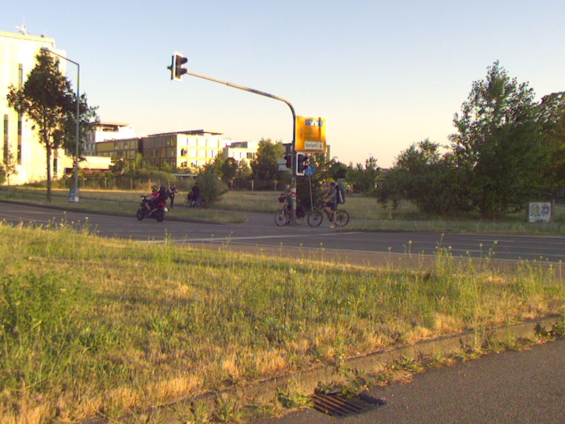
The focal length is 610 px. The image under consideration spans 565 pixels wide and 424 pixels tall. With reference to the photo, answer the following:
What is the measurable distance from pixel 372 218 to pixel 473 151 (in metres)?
9.65

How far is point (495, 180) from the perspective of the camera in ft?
103

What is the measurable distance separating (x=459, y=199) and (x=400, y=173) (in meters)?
3.68

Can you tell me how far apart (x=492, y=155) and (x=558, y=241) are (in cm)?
1325

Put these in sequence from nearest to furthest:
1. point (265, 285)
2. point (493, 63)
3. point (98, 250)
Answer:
point (265, 285)
point (98, 250)
point (493, 63)

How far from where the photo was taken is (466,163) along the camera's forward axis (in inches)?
1249

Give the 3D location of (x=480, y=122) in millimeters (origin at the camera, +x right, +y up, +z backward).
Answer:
(9852, 4349, -31547)

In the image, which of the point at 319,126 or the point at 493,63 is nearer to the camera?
the point at 319,126

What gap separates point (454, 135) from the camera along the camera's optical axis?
3190cm

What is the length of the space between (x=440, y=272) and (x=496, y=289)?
1137 millimetres

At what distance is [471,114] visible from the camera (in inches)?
1300

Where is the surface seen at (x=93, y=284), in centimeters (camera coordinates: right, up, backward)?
(-239, -88, -749)

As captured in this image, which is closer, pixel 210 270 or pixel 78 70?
pixel 210 270

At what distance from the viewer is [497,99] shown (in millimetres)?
30909

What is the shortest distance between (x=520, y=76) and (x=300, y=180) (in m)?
12.2

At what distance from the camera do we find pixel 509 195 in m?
32.4

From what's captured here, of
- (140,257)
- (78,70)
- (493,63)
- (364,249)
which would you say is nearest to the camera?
(140,257)

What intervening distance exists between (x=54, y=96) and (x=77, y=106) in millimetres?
2778

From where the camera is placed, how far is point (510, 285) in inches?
335

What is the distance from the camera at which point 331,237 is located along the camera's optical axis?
19.5m

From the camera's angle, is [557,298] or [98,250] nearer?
[557,298]

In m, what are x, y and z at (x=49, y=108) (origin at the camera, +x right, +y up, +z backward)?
(-16.74, 7.17, -41.90)

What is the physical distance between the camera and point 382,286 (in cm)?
790
